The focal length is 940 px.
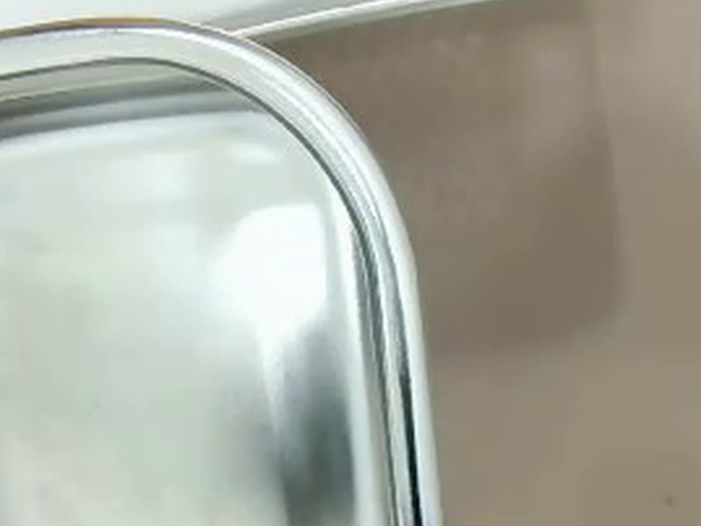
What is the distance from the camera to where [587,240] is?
26.1cm

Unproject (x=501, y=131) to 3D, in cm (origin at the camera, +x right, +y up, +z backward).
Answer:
(4.1, 3.7, -26.0)

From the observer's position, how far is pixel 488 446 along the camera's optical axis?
0.27 m

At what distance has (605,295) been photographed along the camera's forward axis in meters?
0.26

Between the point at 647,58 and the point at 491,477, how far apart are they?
0.13m

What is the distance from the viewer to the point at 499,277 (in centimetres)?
26.6

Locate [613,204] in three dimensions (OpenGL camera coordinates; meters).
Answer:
(0.073, 0.017, -0.259)

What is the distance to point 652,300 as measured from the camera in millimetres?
261

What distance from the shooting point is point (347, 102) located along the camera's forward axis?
0.27 m

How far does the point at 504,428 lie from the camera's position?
0.27 m

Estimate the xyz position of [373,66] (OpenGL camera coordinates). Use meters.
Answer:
(0.006, 0.055, -0.263)

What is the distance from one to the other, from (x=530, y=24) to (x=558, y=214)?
0.05 meters

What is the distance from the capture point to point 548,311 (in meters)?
0.27

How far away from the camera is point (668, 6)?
248 mm
